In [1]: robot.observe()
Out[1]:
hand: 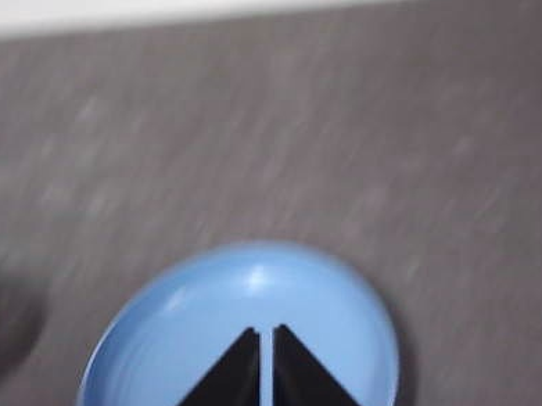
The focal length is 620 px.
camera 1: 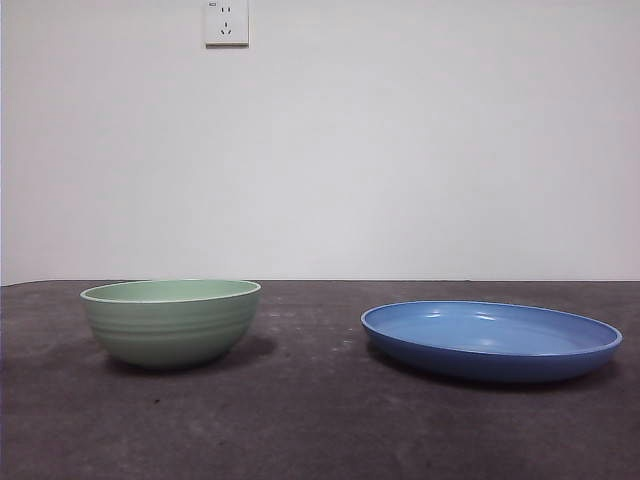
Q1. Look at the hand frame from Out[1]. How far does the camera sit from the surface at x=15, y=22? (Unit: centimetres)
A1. roughly 90.8 cm

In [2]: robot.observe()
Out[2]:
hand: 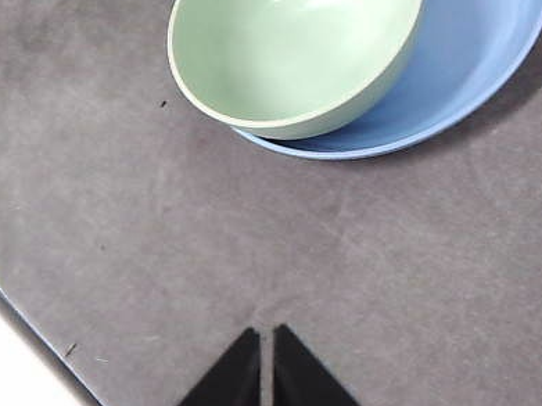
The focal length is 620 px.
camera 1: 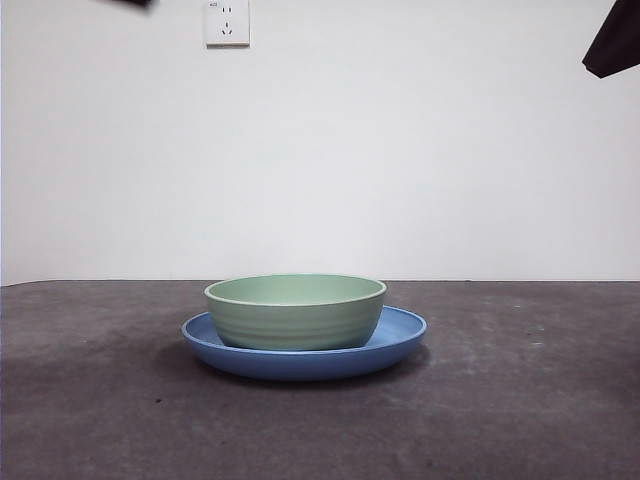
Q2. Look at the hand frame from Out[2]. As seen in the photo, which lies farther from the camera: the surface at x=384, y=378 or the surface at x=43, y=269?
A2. the surface at x=43, y=269

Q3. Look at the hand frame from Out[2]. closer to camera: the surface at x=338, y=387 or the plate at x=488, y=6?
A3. the surface at x=338, y=387

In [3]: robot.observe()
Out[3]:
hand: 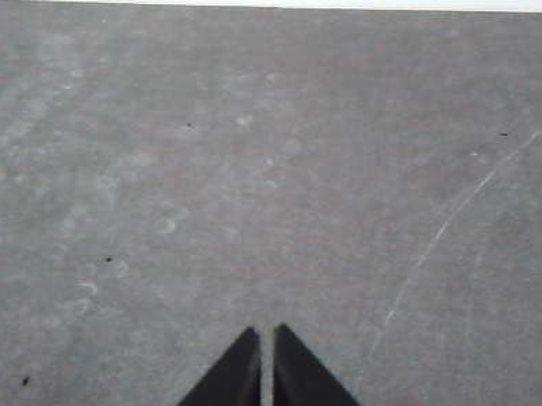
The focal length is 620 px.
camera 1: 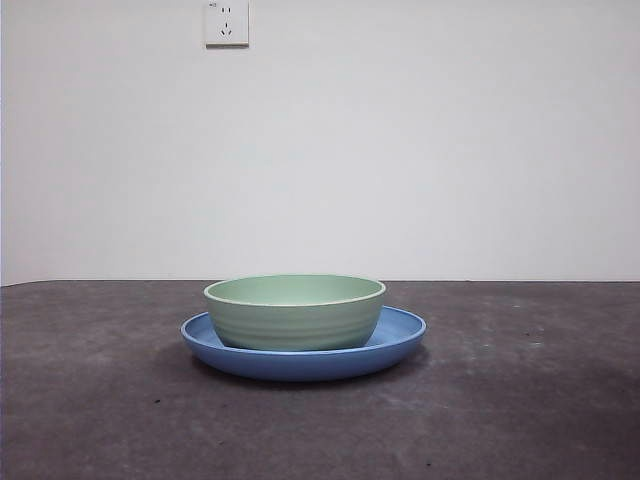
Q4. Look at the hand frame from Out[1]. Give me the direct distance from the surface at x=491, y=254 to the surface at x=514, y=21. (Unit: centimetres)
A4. roughly 31.1 cm

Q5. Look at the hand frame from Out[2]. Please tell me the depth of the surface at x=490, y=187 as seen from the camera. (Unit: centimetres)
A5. roughly 30.5 cm

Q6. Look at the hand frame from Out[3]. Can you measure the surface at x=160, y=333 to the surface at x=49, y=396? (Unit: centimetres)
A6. roughly 5.4 cm

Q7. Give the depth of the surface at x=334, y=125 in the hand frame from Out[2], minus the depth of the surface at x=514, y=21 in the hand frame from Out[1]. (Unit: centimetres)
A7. -32.8 cm

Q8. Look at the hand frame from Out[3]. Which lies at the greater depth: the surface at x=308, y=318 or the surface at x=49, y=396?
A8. the surface at x=308, y=318

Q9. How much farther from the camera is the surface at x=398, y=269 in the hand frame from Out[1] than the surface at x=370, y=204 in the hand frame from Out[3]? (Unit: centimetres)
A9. 6.9 cm

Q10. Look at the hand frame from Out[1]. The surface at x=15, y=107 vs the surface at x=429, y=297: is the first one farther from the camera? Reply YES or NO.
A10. YES

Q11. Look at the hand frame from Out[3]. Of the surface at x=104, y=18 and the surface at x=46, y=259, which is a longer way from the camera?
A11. the surface at x=104, y=18

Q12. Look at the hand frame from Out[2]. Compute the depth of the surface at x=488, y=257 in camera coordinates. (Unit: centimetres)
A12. roughly 29.3 cm

